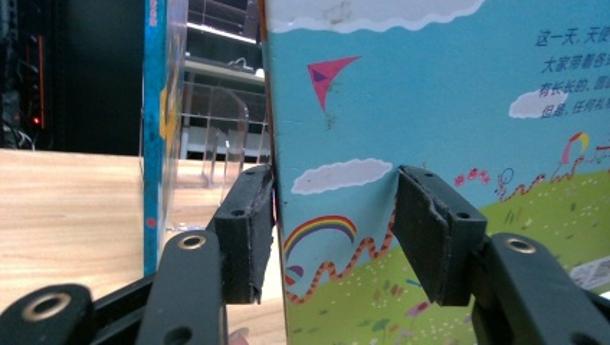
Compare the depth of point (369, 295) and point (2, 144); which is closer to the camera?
point (369, 295)
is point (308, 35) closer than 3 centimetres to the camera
No
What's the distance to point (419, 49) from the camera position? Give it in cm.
8.5
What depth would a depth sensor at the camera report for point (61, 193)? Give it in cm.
31.3
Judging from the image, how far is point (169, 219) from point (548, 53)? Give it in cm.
30.5
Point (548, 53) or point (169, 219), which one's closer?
point (548, 53)
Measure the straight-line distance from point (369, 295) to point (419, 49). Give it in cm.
9.0
